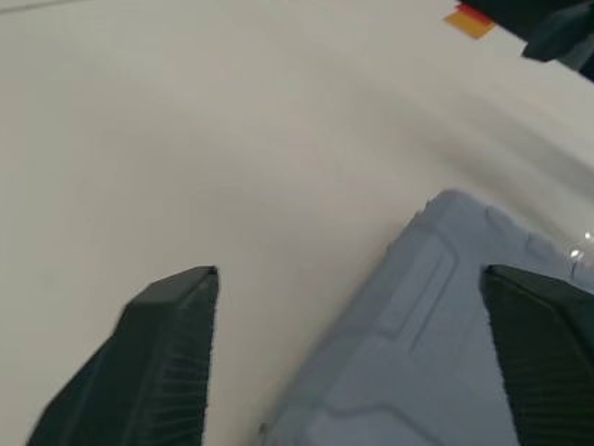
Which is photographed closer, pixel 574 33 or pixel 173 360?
pixel 173 360

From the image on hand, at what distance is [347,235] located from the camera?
297 mm

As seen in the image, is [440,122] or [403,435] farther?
[440,122]

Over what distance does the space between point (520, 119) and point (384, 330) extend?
36.5cm

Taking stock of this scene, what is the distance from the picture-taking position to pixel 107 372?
6.7 centimetres

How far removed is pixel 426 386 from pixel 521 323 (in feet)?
0.432

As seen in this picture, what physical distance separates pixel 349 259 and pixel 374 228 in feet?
0.110

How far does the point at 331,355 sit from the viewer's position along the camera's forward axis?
205 millimetres

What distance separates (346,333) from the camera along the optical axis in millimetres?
215

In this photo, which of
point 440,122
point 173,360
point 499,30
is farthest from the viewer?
point 499,30

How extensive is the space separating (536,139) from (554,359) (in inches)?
18.23

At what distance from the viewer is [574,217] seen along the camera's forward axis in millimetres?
414

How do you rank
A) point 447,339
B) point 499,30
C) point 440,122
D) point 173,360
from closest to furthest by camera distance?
point 173,360 → point 447,339 → point 440,122 → point 499,30

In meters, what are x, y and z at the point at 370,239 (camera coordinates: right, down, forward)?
(0.040, 0.009, 0.302)

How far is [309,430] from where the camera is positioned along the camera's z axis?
0.579 feet

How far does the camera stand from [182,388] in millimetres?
75

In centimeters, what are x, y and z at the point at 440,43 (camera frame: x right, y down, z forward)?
(14.7, -18.3, 57.9)

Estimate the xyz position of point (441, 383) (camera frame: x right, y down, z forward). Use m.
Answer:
(0.055, 0.061, 0.211)

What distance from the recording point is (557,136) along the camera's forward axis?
0.517 m

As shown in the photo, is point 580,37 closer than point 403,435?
No

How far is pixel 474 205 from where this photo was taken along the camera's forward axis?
0.976 ft

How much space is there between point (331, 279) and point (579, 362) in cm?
20.6

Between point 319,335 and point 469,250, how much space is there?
85mm
